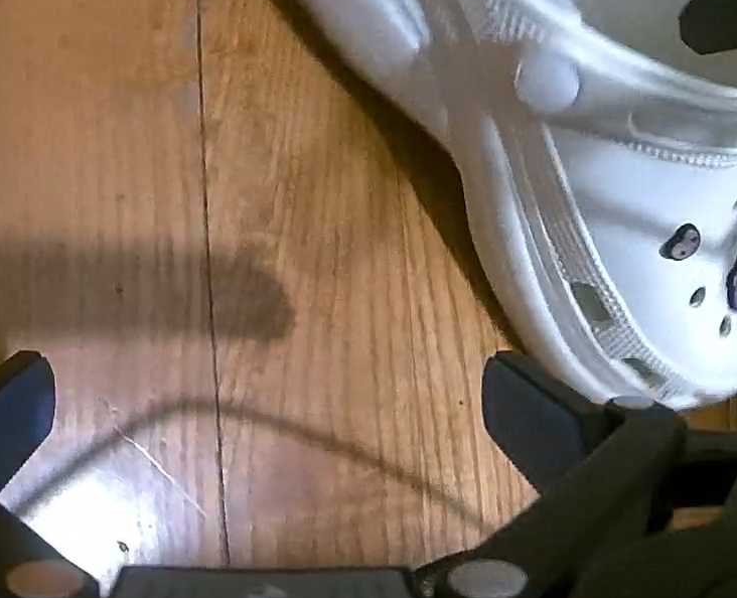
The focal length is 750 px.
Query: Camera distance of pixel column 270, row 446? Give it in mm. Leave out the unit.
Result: 217
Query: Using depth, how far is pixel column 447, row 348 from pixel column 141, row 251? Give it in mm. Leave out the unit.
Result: 111
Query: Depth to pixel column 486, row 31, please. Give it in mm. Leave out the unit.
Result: 193
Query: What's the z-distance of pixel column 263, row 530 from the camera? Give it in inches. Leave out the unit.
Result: 8
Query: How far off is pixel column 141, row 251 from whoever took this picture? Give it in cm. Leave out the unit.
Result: 20
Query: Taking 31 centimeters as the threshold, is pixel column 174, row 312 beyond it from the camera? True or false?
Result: False.
